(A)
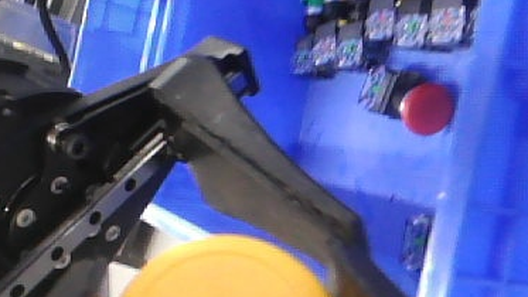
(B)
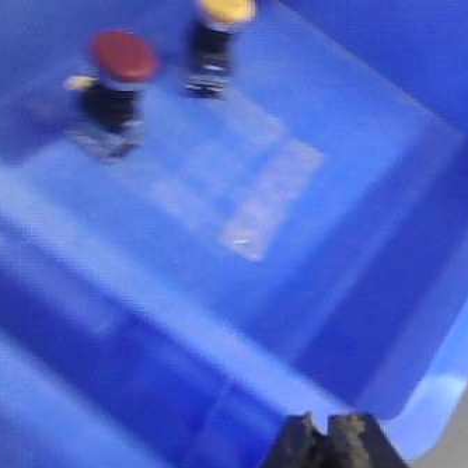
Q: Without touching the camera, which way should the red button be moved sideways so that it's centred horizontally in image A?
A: Left
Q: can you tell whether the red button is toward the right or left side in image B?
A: Left
